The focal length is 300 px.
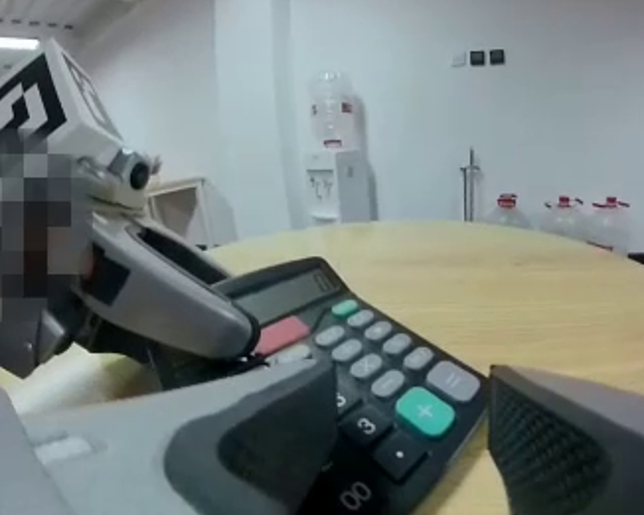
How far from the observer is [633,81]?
91.6cm

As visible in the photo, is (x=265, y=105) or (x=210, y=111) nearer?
(x=265, y=105)

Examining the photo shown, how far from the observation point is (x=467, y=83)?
1416 millimetres

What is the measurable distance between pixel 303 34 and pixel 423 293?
7.072 ft

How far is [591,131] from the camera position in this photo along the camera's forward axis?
1155 millimetres

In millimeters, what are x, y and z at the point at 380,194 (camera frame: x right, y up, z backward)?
(373, 415, -1909)

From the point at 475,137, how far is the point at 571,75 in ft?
2.295

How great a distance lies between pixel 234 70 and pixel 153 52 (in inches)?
50.78

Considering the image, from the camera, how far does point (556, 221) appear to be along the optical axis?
130.1 centimetres

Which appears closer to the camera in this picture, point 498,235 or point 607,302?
point 607,302

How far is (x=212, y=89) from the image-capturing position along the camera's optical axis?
2.239 metres

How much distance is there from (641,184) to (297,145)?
2302 mm

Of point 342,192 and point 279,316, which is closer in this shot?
point 279,316

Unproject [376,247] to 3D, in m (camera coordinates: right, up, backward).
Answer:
(0.068, 0.012, -0.377)

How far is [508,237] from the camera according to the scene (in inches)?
13.05

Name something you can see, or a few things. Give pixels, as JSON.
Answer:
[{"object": "water dispenser", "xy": [332, 147]}]

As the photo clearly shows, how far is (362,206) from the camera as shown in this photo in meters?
1.851

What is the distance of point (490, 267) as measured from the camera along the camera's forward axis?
26.7 centimetres
